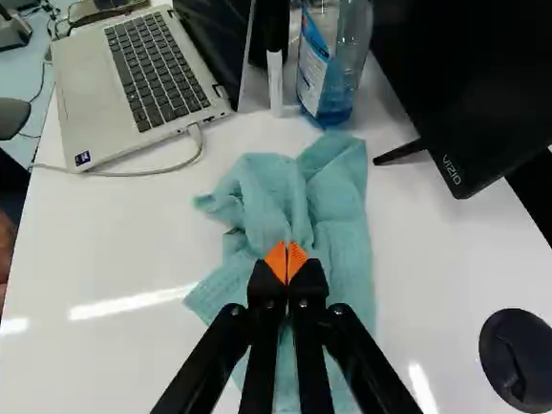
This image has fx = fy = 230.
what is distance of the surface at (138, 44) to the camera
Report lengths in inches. ~15.4 in
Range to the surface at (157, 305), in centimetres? ~23.3 cm
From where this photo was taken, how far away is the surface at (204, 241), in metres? ~0.260 m
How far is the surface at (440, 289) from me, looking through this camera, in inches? ~9.0 in
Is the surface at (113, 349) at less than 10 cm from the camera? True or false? False
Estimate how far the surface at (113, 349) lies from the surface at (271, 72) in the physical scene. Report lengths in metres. ~0.336 m
